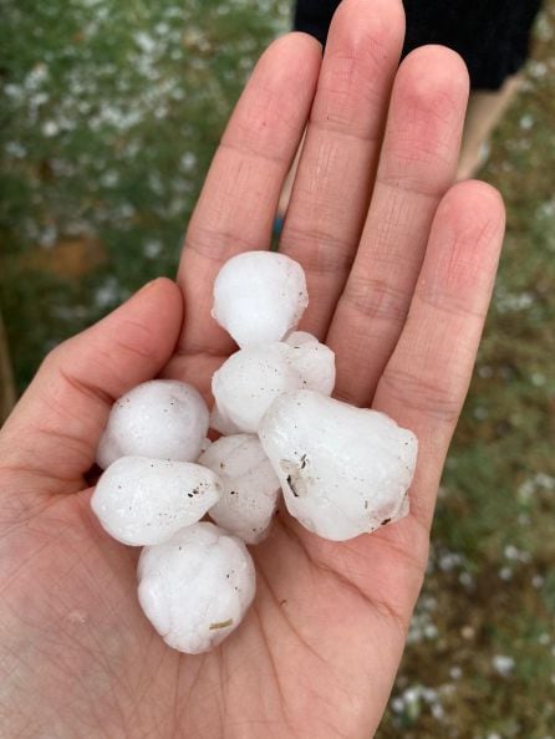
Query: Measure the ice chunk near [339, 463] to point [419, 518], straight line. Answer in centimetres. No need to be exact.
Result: 3cm.
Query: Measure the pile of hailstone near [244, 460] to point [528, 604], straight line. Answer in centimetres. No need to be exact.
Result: 14cm.
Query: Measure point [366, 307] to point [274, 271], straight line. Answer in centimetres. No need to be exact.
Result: 3cm.
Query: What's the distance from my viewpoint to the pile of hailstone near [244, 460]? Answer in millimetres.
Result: 270mm.
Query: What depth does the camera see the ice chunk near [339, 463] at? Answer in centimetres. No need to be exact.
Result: 25cm.
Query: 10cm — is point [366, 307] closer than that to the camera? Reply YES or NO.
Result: NO.
